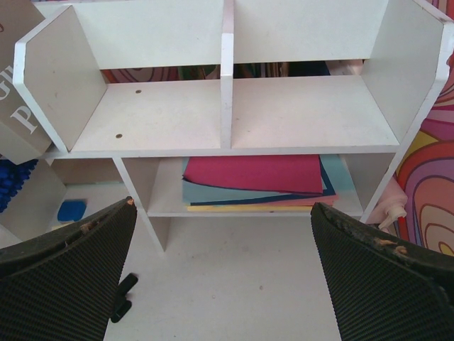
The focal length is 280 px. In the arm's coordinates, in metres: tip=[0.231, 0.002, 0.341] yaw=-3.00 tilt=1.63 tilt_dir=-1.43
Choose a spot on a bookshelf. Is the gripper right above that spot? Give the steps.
Bookshelf: pixel (364, 117)
Where the gripper would land: below the image
Error right in the image ≈ 0.159 m
Error up in the image ≈ 0.187 m
Image right, in the arm's axes = (cos(yaw), sin(yaw)) = (cos(-3.00), sin(-3.00)) = (-0.990, -0.141)
Image up, in the arm's axes = (-sin(yaw), cos(yaw)) = (0.141, -0.990)
Move = error right * image right + error up * image up = 0.159 * (-0.990, -0.141) + 0.187 * (0.141, -0.990) = (-0.131, -0.208) m
Goal = tip + move = (0.231, 0.002) + (-0.131, -0.208) = (0.100, -0.206) m
Distance to move = sqrt((-0.131)^2 + (-0.208)^2) = 0.246 m
Lined up (within 0.02 m)? 0.246 >= 0.02, so no
